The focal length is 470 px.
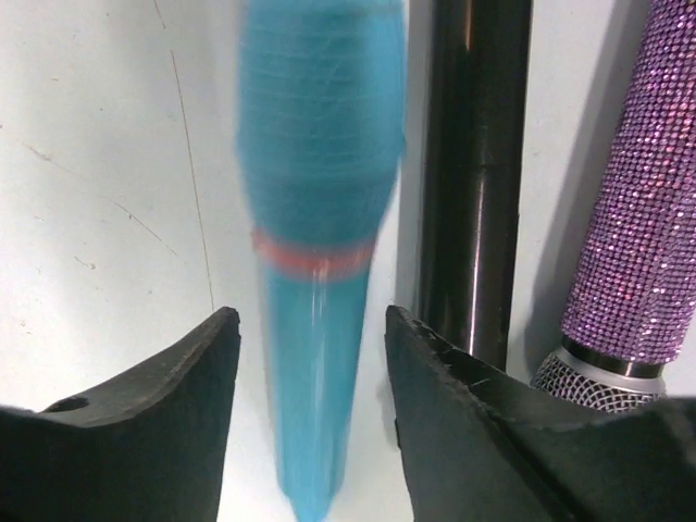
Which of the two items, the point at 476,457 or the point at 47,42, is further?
the point at 47,42

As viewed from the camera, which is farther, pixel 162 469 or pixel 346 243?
pixel 346 243

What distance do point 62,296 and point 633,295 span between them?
0.793 ft

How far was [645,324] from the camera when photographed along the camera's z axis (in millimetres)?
175

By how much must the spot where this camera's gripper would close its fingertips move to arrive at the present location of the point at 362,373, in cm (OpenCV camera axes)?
(1.8, 3.7, 7.8)

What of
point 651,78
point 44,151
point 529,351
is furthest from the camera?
point 529,351

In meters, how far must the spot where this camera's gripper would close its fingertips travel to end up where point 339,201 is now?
0.04

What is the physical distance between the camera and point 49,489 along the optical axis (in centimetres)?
4.5

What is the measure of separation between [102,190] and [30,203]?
1.38 inches

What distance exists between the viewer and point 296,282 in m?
0.18

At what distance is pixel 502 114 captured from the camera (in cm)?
16.2

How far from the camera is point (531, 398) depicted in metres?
0.08

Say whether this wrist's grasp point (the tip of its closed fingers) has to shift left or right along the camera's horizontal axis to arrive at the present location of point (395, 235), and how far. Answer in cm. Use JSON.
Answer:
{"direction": "right", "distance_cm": 3.2}

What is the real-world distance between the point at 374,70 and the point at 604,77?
0.317 feet

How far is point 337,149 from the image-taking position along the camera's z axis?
16.0cm

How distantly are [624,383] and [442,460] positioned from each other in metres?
0.13

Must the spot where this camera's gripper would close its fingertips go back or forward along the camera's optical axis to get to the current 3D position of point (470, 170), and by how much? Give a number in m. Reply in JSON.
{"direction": "forward", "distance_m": 0.021}

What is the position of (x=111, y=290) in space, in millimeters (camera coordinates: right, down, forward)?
(-112, 14, 212)

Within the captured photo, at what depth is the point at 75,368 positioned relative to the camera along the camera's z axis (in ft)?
0.74

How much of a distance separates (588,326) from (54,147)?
9.07 inches

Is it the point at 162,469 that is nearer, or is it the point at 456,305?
the point at 162,469

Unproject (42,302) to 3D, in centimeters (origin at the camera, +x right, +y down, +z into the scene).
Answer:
(-14.7, 2.0, 21.3)

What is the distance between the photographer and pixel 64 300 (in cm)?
21.3

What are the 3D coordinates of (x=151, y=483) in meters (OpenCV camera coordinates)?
(-0.028, 0.032, 0.065)

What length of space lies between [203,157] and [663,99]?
0.557 feet

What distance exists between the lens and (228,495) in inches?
9.81

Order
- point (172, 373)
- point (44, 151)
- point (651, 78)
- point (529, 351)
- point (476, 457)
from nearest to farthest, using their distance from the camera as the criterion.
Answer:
1. point (476, 457)
2. point (172, 373)
3. point (651, 78)
4. point (44, 151)
5. point (529, 351)
